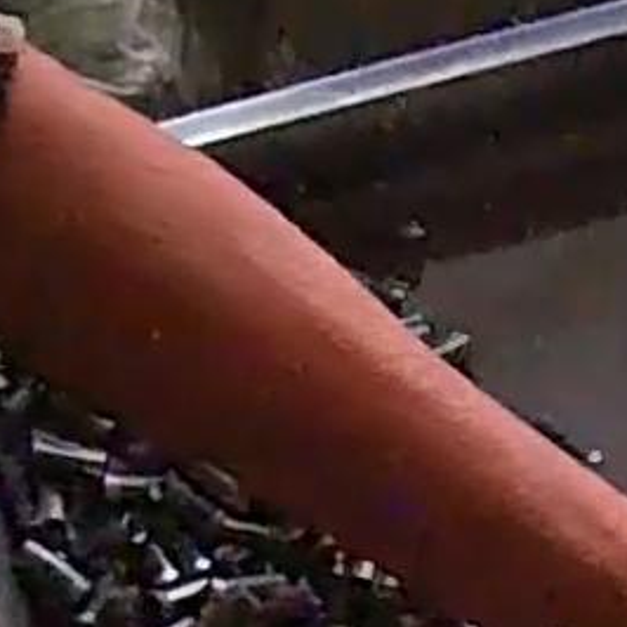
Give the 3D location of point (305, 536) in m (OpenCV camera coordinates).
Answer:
(-0.003, 0.070, 0.448)

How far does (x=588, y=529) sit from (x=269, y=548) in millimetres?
156

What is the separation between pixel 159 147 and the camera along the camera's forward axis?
1.006ft

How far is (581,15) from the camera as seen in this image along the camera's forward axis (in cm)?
50.8

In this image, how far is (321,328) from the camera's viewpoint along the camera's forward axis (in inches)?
12.14

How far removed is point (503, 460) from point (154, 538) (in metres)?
0.167

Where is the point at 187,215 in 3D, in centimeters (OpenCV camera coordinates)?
(-2.7, -2.0, 30.1)

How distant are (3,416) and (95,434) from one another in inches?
1.28

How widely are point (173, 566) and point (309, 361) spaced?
6.12 inches

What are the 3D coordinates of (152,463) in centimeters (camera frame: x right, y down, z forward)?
(-5.2, 4.8, 45.6)

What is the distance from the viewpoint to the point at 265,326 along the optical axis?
307 millimetres

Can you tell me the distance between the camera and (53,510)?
0.447m

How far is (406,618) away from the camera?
441 millimetres

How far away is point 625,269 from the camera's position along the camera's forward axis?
538mm

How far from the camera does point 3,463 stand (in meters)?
0.461

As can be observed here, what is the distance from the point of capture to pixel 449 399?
312mm
